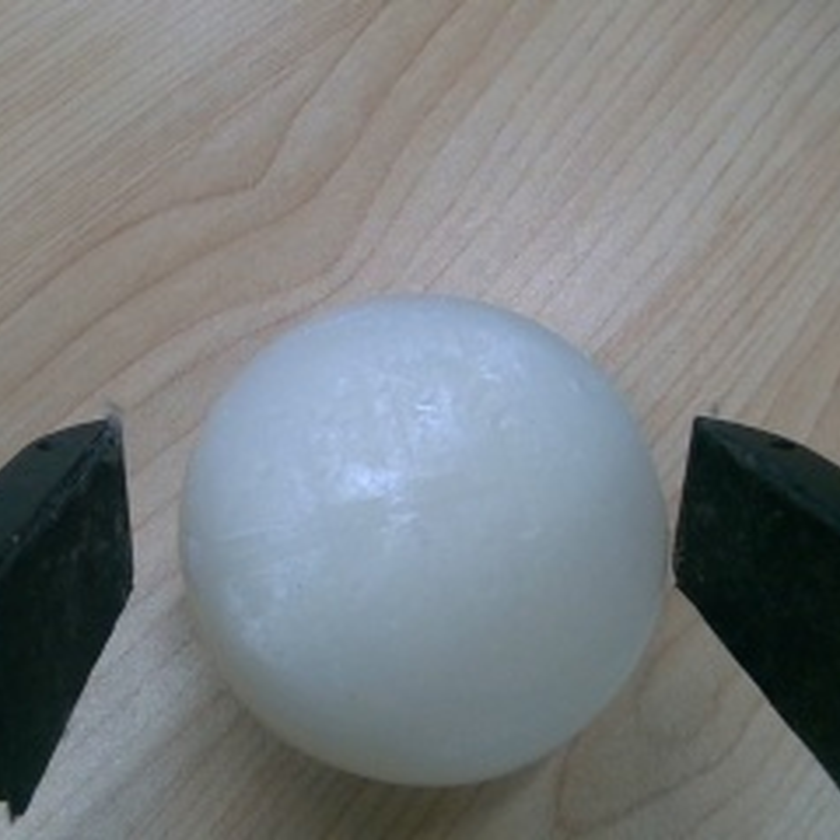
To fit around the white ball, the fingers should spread 6 centimetres.
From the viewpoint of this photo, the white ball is 9 centimetres away.
